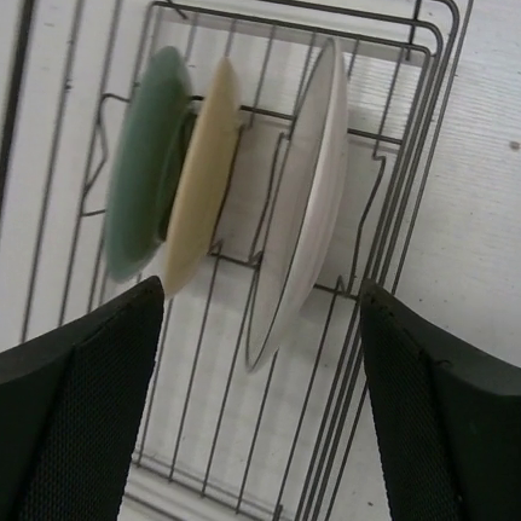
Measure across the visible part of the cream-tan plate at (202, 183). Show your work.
True span ≈ 12.7 cm
Edges: (172, 295), (234, 71)
Span in the image = √((234 − 172)² + (295 − 71)²) = 232 px
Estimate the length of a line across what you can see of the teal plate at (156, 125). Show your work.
True span ≈ 13.2 cm
Edges: (119, 280), (176, 50)
Span in the image = √((176 − 119)² + (280 − 50)²) = 237 px
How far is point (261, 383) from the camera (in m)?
0.376
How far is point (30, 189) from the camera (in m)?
0.425
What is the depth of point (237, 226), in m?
0.369
